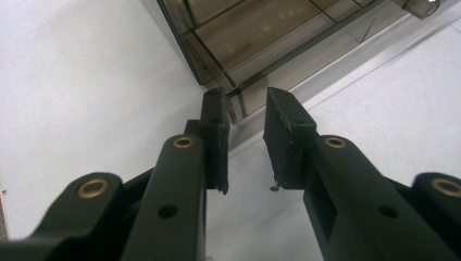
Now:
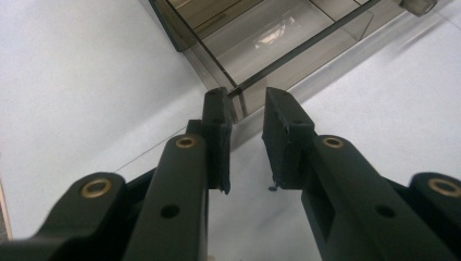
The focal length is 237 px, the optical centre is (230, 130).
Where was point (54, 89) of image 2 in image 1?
[65, 120]
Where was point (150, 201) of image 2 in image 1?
on the gripper
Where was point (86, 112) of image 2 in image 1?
[99, 148]
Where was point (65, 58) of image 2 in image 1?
[77, 84]
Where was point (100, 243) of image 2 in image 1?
on the gripper
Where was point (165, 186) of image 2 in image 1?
on the gripper
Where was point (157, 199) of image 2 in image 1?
on the gripper
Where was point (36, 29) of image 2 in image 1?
[47, 51]
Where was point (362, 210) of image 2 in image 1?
on the gripper
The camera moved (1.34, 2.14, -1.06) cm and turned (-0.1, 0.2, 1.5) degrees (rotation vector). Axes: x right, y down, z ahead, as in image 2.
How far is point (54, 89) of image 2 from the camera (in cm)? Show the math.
In image 1: (65, 120)
Lens distortion: small
With the camera's turn undone = (65, 120) rotated by (0.1, -0.2, -1.5) degrees = (64, 124)
Disparity in y = 124 - 89 = 35 px
Pixels from centre = 124 - 130 = -6 px
Depth = (focal length * move down - pixels from centre * move ahead) / disparity = (237 * 2.14 - (-6) * (-1.06)) / 35 = (507.18 - 6.36) / 35 = 500.82 / 35 = 14.3 cm
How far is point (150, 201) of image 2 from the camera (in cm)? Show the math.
In image 1: it moves with the camera, so can't triangulate
Estimated depth ~ 5.3 cm
